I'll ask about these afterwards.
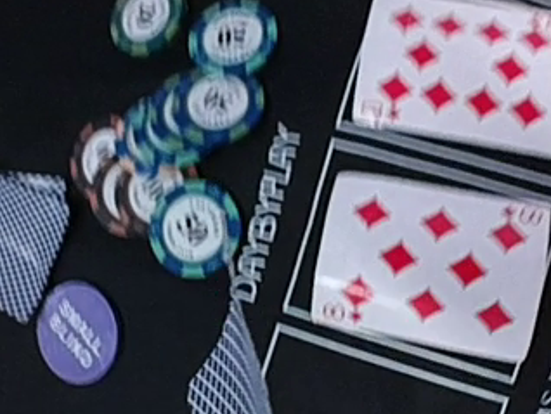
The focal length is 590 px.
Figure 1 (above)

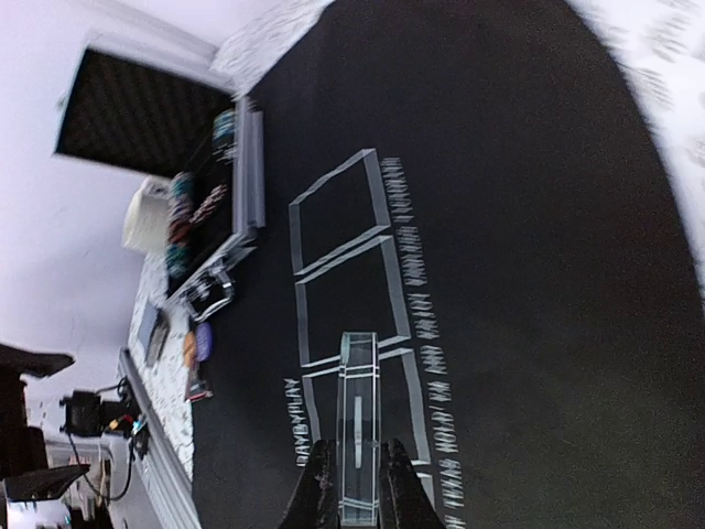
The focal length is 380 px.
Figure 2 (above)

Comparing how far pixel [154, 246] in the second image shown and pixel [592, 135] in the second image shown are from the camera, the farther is pixel [154, 246] in the second image shown.
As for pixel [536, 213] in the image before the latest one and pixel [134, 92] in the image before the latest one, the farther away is pixel [134, 92] in the image before the latest one.
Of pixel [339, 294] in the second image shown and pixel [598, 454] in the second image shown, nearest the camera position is pixel [598, 454] in the second image shown.
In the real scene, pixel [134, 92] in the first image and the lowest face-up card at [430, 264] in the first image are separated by 155 mm, point to point.
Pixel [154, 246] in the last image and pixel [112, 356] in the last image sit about 435 mm from each other.
